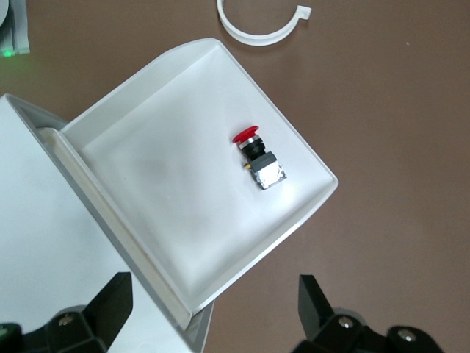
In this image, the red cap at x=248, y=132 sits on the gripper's right.
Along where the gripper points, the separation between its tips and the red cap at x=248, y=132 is 214 mm.
